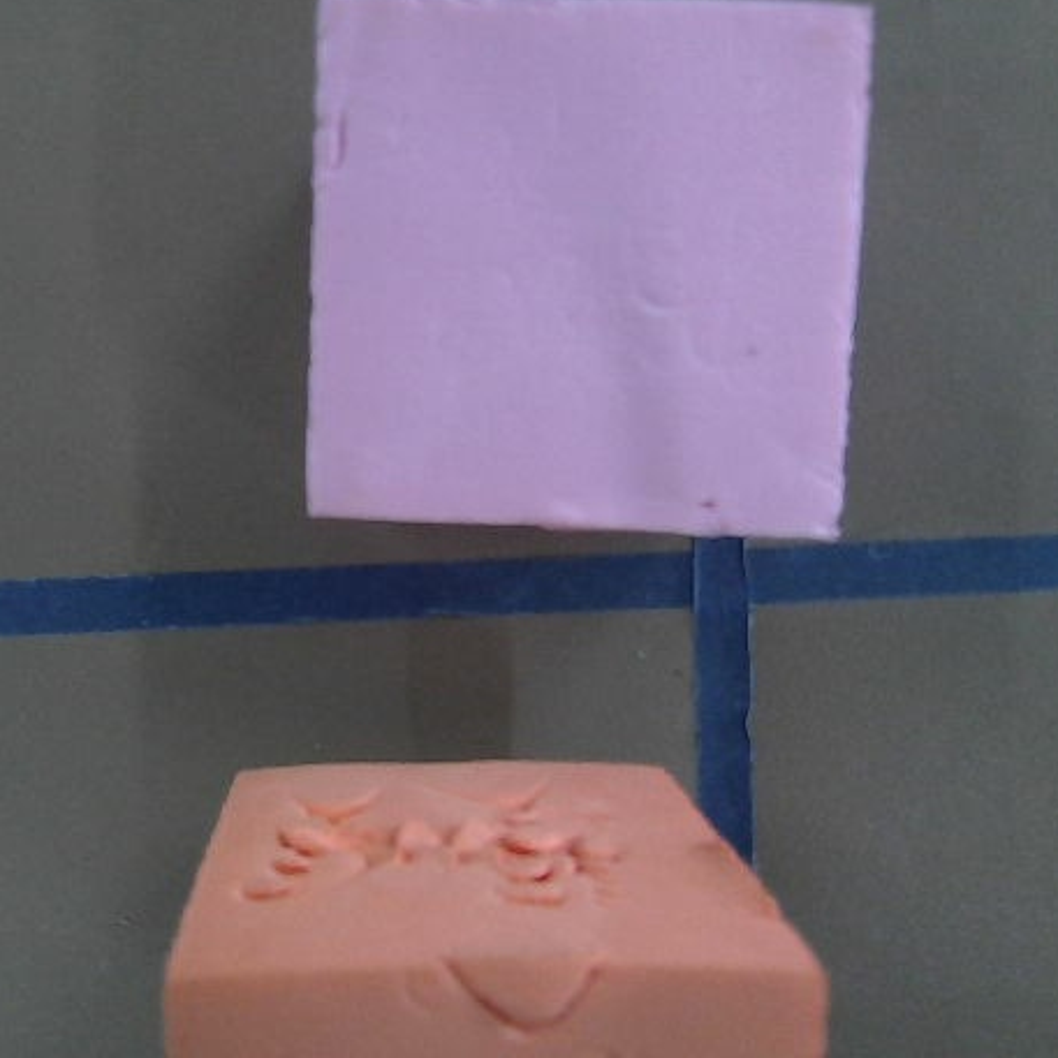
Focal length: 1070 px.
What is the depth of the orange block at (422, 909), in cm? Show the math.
Physical size ≈ 6.3 cm
Endpoints: (186, 909), (779, 909)
Size in pixels = 779 - 186 = 593 px
Depth = focal length × physical size / size in pixels = 1070 × 6.3 / 593 = 11.4 cm
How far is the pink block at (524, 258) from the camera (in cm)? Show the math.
Physical size ≈ 6.1 cm
Endpoints: (313, 251), (854, 271)
Size in pixels = √((854 - 313)² + (271 - 251)²) = 541 px
Depth = focal length × physical size / size in pixels = 1070 × 6.1 / 541 = 12.1 cm
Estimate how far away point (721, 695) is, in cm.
18.6
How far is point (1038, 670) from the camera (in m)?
0.186
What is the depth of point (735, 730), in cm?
18.7
